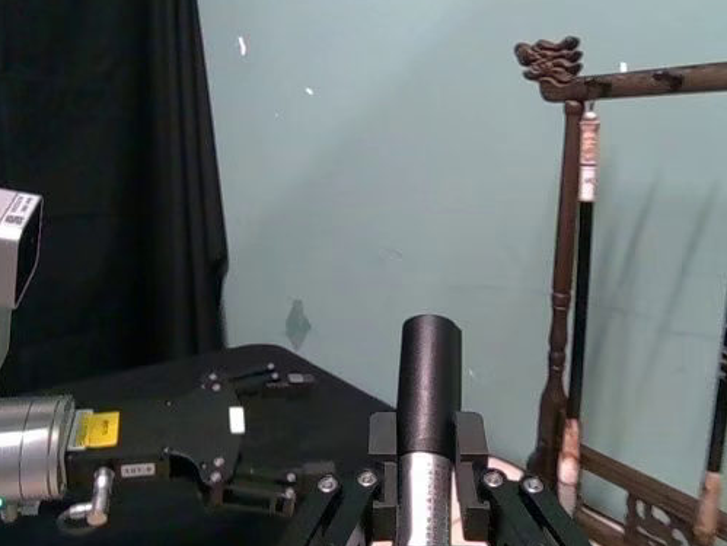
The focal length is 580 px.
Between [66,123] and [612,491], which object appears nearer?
[612,491]

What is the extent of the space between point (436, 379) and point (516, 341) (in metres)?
0.37

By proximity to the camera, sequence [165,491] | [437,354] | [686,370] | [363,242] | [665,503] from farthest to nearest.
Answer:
[363,242], [165,491], [686,370], [665,503], [437,354]

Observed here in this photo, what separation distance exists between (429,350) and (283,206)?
64.4 centimetres

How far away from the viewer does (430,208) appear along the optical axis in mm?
582

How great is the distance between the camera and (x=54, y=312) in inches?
32.45

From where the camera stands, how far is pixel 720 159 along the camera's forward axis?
358mm

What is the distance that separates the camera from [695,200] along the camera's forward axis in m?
0.37

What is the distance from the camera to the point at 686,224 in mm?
381

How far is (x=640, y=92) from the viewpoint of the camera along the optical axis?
293mm

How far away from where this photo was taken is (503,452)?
54.5 cm

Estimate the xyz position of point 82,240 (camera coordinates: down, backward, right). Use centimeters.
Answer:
(-4.6, -83.9, -40.0)

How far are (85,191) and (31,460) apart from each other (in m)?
0.61

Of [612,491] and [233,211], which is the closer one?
[612,491]

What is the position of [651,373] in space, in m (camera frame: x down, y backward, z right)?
(0.075, -0.418, 0.216)

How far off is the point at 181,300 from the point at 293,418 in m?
0.36

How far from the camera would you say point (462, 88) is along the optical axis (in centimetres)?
52.5

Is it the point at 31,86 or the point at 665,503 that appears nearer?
the point at 665,503

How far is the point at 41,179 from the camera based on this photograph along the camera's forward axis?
0.79 m

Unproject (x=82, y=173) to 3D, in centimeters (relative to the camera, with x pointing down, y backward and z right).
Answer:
(-14.1, -82.7, -39.6)

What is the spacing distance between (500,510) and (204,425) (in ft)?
0.83

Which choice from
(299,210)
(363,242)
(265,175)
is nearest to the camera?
(363,242)

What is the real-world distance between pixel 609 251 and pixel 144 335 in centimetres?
73.5
